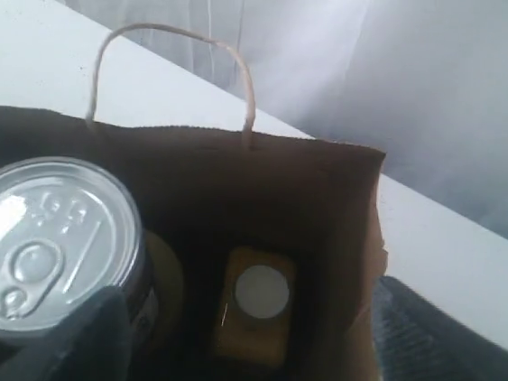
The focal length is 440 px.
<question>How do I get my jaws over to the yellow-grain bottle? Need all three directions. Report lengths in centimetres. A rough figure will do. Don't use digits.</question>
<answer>Zero centimetres to the right, then twelve centimetres down, then fourteen centimetres forward.</answer>
